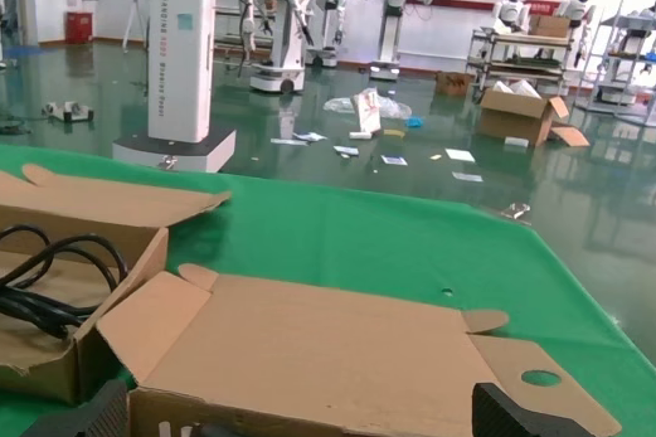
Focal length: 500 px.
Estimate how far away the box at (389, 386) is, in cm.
31.5
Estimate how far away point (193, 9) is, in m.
2.430
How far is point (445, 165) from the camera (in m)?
3.653
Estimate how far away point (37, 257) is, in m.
0.414
